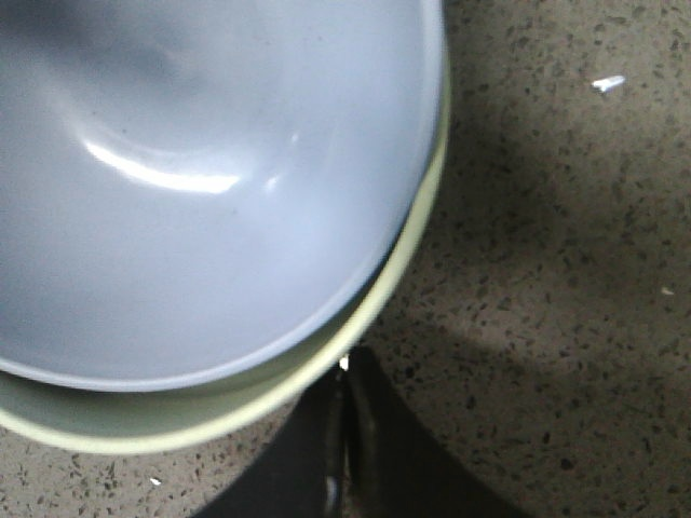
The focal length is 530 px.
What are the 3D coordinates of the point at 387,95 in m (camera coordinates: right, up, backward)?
(0.010, 0.032, -0.113)

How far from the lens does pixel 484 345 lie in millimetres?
141

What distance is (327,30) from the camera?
127 millimetres

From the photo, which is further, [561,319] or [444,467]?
[561,319]

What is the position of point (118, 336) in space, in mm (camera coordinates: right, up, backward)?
(-53, -21, -127)

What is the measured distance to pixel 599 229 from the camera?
5.43 inches

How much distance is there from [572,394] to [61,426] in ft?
0.38

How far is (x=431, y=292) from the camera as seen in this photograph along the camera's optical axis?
14.6 cm

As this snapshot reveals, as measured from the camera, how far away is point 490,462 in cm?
13.8

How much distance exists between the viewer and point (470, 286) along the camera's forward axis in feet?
0.47

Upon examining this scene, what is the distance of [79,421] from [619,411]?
12.4cm

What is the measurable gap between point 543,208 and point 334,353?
0.08 metres

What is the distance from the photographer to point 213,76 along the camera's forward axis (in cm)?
14.7

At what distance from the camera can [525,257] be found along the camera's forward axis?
0.463 ft

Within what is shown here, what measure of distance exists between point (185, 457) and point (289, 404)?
3.6 cm

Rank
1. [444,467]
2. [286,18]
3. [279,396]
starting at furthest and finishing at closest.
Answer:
[286,18] > [279,396] > [444,467]

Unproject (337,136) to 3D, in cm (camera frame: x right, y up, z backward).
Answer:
(-0.1, 2.7, -13.0)

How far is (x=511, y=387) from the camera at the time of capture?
0.14 metres

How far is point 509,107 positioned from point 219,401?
4.17 inches

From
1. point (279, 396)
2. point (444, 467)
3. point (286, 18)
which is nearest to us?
point (444, 467)

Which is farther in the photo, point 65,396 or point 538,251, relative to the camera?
point 538,251

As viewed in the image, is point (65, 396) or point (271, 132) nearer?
point (65, 396)

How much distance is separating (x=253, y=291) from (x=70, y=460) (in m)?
0.09
